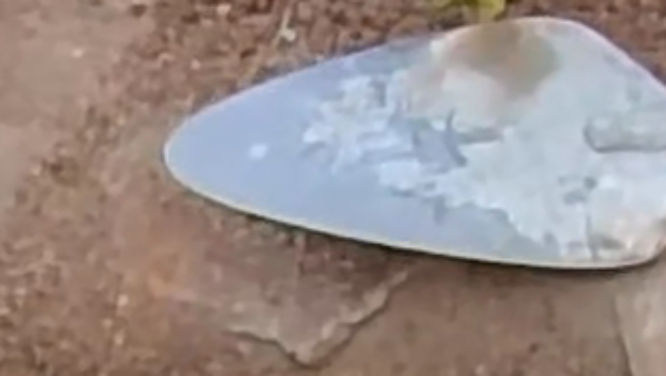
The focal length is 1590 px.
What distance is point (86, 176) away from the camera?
1.777ft

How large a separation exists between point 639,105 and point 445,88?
0.066 meters

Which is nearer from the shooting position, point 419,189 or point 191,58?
point 419,189

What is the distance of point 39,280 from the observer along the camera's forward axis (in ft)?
1.720

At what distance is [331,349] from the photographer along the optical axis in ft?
1.661

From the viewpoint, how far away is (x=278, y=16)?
55.5 cm

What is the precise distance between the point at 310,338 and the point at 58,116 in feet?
0.410

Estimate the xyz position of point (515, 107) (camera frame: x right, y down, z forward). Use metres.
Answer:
(0.058, -0.026, 0.504)

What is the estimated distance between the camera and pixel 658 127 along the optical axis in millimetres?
509

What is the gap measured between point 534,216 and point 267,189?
0.082 metres

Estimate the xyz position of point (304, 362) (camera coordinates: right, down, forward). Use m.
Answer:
(-0.009, 0.055, 0.505)

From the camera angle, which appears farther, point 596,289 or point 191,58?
point 191,58

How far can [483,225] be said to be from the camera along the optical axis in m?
0.480

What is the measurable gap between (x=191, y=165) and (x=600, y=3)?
16.8cm

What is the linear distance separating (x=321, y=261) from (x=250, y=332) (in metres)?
0.031

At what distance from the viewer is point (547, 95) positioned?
0.510 meters

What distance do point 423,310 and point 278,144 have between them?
7.4 cm

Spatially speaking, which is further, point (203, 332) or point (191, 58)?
point (191, 58)

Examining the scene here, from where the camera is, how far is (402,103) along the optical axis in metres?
0.494

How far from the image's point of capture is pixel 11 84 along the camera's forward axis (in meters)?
0.568

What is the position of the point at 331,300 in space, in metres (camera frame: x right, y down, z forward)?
(0.000, 0.035, 0.503)
